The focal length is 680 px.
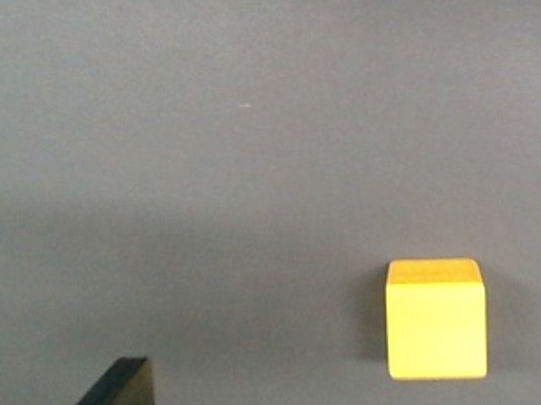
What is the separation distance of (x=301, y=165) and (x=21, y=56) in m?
0.175

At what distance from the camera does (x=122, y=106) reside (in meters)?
0.409

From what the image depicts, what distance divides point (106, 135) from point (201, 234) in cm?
7.9

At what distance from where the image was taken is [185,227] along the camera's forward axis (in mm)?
413

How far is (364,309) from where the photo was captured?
1.313 ft

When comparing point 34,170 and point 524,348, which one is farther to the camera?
point 34,170

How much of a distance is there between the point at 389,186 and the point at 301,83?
0.255 ft

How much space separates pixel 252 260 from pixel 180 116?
0.306 feet

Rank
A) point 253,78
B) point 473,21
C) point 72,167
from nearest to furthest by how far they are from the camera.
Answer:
point 473,21, point 253,78, point 72,167

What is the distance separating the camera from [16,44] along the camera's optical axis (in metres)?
0.416

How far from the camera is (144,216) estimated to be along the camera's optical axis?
41.7 centimetres

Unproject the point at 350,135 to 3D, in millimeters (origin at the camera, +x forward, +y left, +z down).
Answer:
(386, -46, -38)

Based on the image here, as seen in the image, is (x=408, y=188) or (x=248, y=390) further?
(x=248, y=390)

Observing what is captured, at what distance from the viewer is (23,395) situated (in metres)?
0.449

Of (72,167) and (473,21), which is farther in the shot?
(72,167)

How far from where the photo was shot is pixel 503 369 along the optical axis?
0.389 metres

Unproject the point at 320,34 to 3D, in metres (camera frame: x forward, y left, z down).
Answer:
(0.380, -0.028, -0.096)

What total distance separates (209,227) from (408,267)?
11.8cm

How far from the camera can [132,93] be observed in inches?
16.01

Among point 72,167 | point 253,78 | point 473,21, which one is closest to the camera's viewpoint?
point 473,21

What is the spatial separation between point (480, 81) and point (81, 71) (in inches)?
9.05

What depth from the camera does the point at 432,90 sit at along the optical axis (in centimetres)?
37.3

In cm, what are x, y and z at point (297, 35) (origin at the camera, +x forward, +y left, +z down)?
(38.3, -1.5, -9.5)
